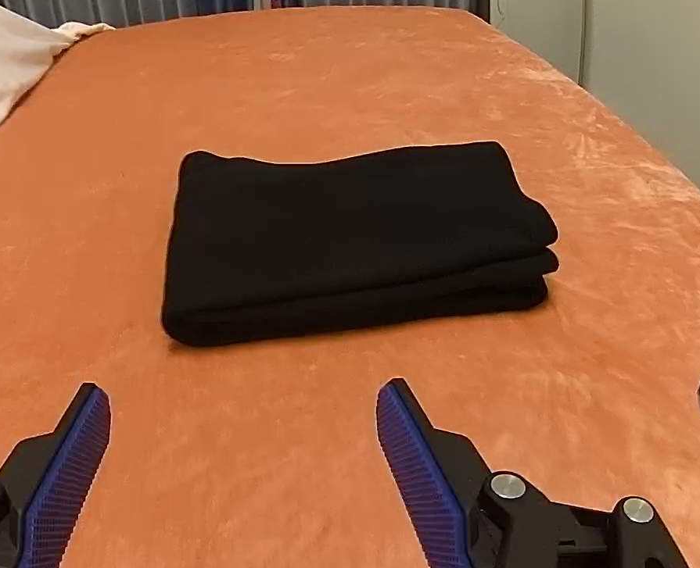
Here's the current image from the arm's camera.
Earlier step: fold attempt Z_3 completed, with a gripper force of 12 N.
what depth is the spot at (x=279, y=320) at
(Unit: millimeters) 373 millimetres
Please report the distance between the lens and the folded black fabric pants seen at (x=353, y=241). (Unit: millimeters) 410 millimetres
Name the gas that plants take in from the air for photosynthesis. Carbon dioxide
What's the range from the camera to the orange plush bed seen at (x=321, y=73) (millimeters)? 871 millimetres
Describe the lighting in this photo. Soft, warm indoor light
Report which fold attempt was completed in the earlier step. The completed fold attempt was Z_3.
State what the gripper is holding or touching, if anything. The gripper is open and isn't holding anything.
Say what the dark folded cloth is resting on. It is resting on an orange, bed-like surface.
